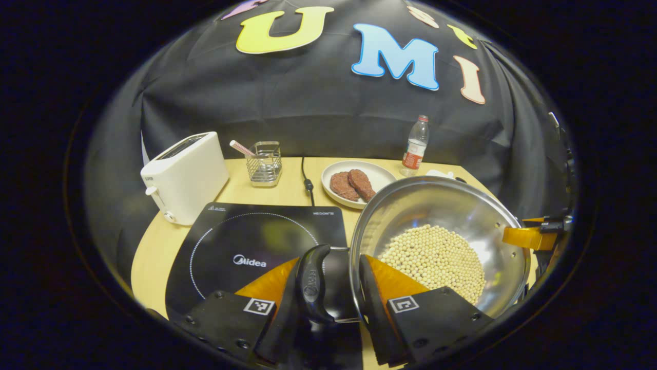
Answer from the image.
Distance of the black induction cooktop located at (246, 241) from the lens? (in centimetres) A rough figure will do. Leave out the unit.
22

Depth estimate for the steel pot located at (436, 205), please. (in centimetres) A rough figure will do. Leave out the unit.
22

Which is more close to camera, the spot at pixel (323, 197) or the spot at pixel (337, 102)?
spot at pixel (323, 197)

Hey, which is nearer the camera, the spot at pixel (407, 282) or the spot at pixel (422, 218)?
spot at pixel (407, 282)

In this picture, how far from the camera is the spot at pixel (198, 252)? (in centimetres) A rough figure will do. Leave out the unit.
18

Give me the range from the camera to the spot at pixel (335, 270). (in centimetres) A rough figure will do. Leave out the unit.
19

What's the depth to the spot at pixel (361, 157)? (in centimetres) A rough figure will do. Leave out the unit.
61

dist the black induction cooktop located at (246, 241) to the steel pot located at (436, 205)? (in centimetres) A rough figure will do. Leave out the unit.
31

